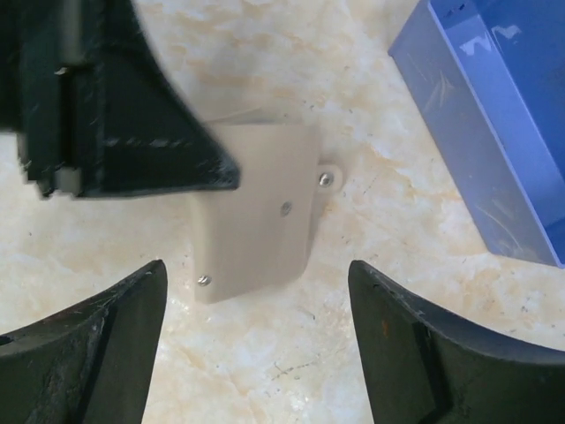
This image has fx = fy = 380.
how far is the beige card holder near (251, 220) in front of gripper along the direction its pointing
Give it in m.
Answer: 0.064 meters.
